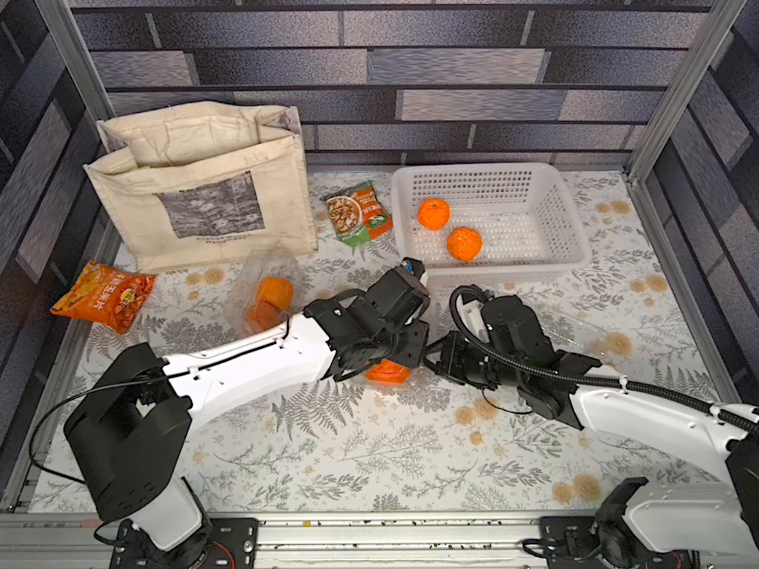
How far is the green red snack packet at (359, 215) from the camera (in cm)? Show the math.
Edges: (346, 190), (372, 240)
Actual size: about 12.6 cm
Size in the image = sqrt((372 - 346)^2 + (240 - 190)^2) = 56 px
Focal length: about 530 px
Distance from the camera = focal length * actual size / size in the image = 530 * 12.6 / 56 = 119.2 cm
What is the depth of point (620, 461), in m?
0.832
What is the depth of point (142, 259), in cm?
106.6
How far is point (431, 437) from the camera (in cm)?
85.8
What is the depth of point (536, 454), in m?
0.840
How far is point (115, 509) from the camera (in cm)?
44.1
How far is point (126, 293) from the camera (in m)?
0.990
